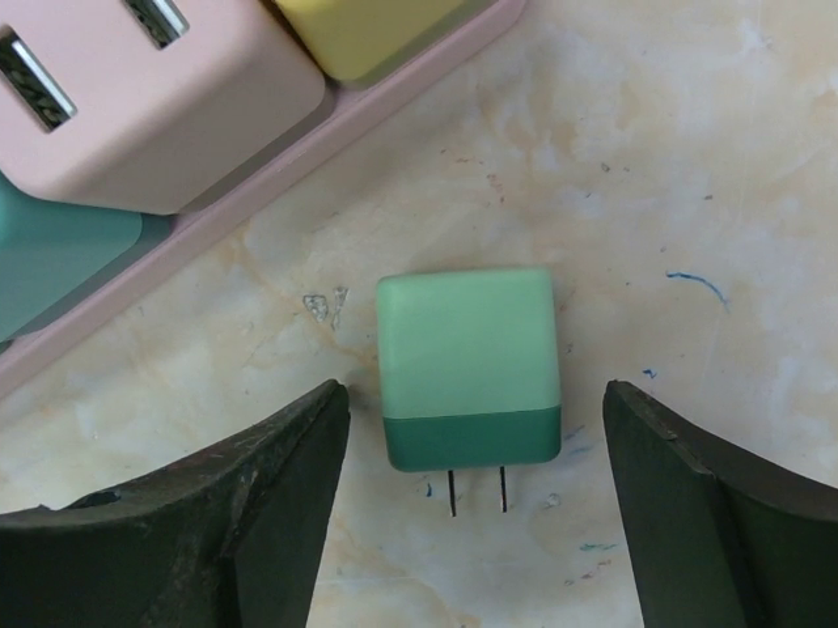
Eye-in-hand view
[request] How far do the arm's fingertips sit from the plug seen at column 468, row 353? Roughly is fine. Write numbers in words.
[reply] Three centimetres
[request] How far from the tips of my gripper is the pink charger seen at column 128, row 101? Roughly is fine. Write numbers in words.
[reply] Ten centimetres
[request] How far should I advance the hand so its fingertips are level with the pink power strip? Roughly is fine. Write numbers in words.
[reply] Five centimetres
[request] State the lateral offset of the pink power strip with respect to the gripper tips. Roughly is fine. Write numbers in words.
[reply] Three centimetres to the left
